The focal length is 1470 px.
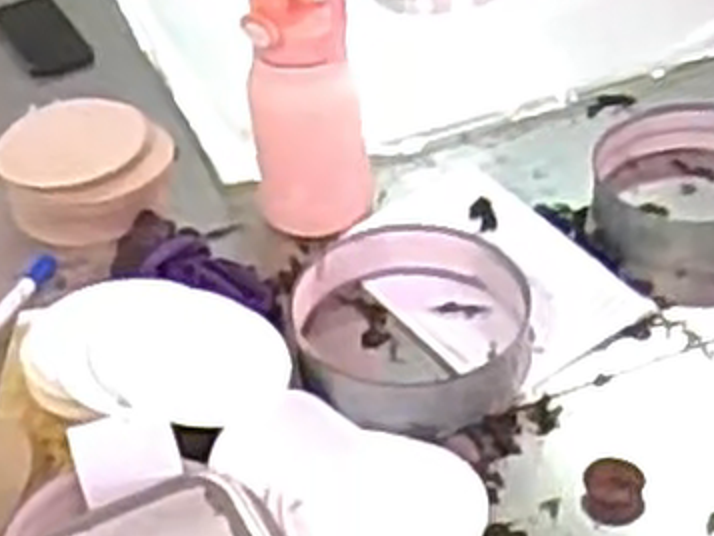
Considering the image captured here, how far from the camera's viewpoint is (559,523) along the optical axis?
103.2 centimetres

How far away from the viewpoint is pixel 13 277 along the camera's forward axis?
1.258m

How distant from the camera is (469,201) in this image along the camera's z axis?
1291 millimetres

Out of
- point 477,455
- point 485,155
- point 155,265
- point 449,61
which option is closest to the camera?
point 477,455

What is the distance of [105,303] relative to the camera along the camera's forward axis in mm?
1155

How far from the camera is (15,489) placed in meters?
1.010

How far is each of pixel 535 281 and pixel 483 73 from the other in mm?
496

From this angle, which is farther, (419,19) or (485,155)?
(419,19)

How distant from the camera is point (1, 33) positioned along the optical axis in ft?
5.277

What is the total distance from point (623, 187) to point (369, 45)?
0.450 meters

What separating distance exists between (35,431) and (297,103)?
1.189 feet

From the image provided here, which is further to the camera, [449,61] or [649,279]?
[449,61]

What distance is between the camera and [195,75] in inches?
58.79

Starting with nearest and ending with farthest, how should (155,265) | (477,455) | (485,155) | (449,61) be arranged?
1. (477,455)
2. (155,265)
3. (485,155)
4. (449,61)

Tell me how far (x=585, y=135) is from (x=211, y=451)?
1.689 feet

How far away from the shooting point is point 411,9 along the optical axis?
5.425ft

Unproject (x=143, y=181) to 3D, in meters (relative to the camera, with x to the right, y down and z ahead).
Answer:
(-0.189, -0.077, 1.287)

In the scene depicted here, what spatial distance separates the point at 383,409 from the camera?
3.618ft

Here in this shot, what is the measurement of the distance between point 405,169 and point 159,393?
1.203 feet

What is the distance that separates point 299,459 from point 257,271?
239 millimetres

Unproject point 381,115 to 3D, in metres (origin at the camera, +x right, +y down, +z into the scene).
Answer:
(0.027, -0.175, 1.682)

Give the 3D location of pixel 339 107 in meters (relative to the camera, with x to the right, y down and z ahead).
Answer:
(-0.016, -0.138, 1.259)

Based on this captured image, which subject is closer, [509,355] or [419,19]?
[509,355]
